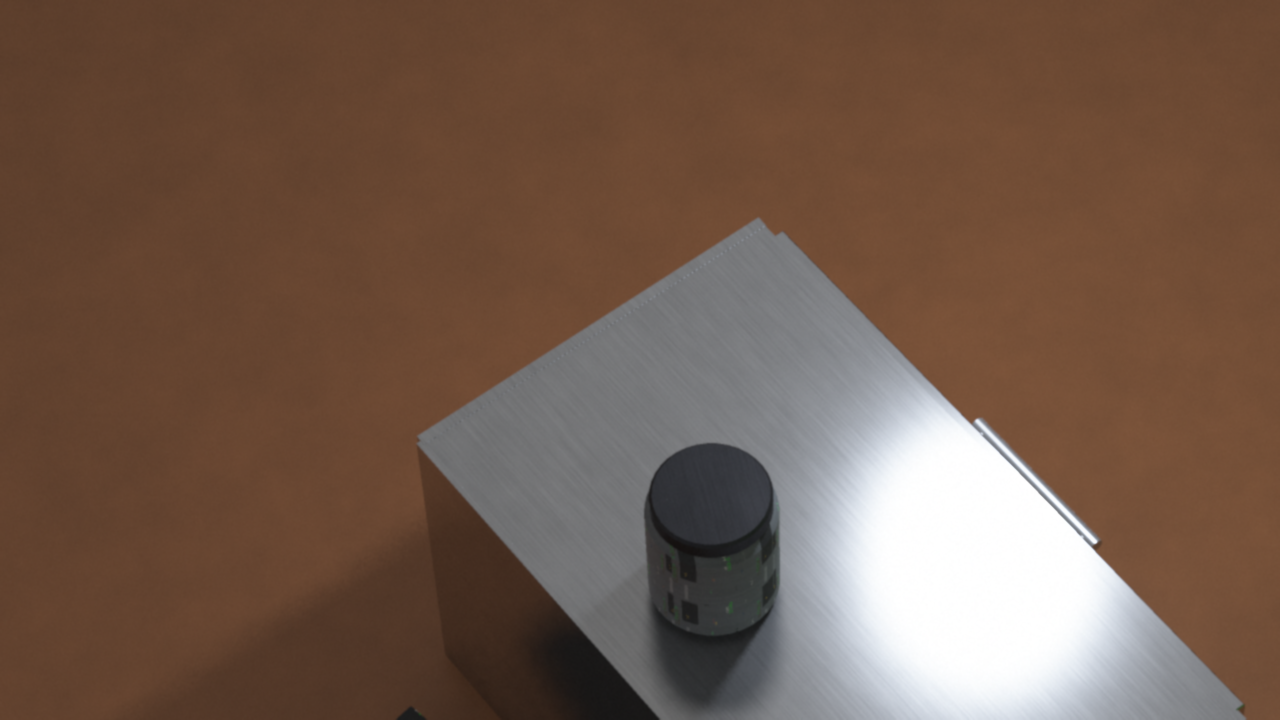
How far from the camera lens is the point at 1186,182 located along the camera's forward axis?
3448 mm

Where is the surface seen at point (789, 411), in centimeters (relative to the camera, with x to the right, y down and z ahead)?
(10.1, 3.5, 300.3)

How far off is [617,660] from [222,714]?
0.427 metres

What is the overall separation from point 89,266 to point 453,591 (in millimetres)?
492

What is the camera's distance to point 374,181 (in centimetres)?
347.4

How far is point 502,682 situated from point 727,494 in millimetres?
370

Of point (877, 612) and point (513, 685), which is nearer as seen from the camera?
point (877, 612)

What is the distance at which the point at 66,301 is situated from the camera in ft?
11.218

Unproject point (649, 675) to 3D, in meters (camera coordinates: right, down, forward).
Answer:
(0.006, 0.205, 2.892)

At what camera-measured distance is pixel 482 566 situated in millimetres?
3026

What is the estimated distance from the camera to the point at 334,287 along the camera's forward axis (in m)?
3.418

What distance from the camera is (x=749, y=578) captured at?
112.36 inches

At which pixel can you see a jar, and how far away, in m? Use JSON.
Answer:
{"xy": [712, 539], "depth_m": 2.819}

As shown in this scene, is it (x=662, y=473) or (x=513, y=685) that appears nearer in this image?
(x=662, y=473)

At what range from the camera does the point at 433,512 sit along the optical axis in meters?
3.055

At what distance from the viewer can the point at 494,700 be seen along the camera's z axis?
3.187m

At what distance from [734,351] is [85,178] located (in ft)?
2.256
